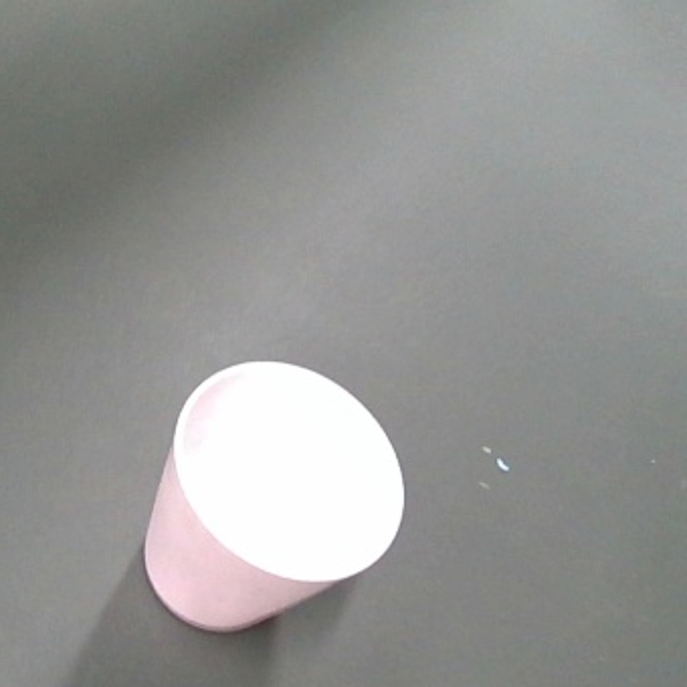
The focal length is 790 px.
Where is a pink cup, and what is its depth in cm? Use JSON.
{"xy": [287, 530], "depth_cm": 24.8}
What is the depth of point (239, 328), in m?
0.371
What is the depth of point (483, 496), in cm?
37.7
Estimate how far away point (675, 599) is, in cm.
39.2
